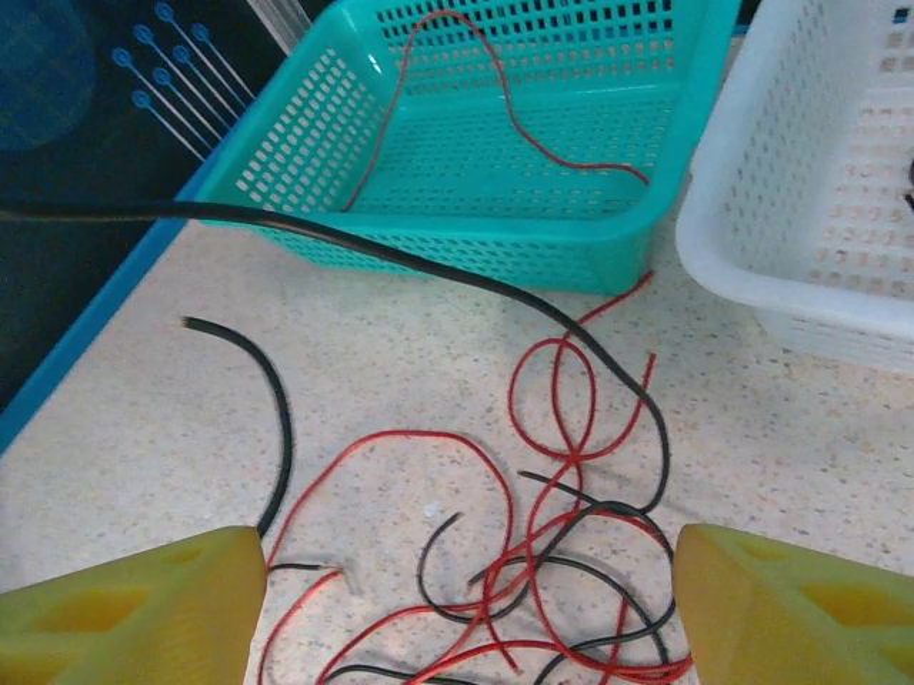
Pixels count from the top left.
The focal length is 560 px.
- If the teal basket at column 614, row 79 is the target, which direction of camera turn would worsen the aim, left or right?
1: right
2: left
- 2
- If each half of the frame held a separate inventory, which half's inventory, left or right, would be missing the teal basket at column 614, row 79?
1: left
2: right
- 1
